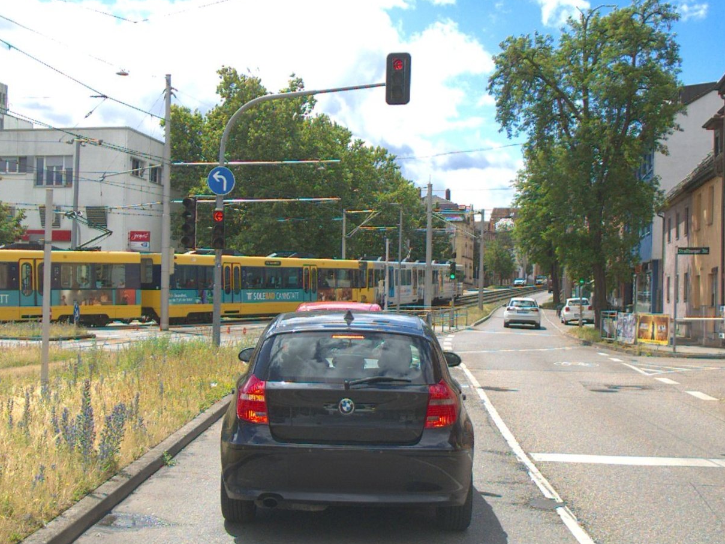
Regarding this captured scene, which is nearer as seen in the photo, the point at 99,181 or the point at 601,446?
the point at 601,446

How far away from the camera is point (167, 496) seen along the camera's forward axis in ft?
24.6

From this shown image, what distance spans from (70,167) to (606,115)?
1724 inches

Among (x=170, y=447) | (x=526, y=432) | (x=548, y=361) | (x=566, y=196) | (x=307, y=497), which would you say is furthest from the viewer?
(x=566, y=196)

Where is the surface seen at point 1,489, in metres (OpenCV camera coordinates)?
(-2.35, 1.35, 6.14)

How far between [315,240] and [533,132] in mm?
36499

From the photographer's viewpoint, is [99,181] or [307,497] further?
[99,181]

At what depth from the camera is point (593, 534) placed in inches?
262

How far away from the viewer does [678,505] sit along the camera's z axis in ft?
24.9

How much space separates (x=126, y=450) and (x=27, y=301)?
1430 inches

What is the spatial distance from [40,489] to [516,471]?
4.48 metres

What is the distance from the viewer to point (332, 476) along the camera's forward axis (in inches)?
231

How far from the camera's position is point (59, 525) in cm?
602

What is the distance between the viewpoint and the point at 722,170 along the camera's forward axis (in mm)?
33993

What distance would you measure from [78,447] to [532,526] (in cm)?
360

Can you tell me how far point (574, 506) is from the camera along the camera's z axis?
7567mm

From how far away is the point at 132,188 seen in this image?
70.4 metres

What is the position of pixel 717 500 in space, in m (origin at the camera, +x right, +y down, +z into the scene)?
(2.83, 1.74, 7.93)

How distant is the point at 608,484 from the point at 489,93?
33.4 metres

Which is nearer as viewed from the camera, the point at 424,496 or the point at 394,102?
the point at 424,496

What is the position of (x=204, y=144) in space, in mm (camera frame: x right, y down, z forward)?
(-12568, -9687, 76432)

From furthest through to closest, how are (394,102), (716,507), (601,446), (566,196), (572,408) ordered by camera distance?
1. (566,196)
2. (394,102)
3. (572,408)
4. (601,446)
5. (716,507)

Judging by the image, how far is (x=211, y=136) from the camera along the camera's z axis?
254 feet
